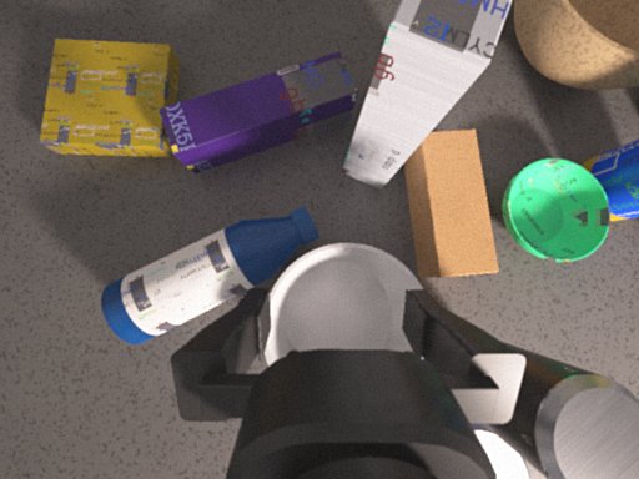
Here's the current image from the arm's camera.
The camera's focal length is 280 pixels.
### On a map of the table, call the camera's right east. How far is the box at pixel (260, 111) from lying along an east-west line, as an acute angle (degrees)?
21 deg

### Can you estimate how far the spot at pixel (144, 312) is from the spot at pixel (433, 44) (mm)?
226 millimeters

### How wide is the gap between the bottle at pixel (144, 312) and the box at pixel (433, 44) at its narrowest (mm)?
53 millimeters

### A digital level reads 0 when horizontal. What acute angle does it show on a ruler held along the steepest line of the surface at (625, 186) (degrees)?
90 deg

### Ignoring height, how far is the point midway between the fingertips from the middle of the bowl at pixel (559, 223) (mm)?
216 millimeters

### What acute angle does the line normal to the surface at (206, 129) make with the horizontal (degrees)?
90 deg

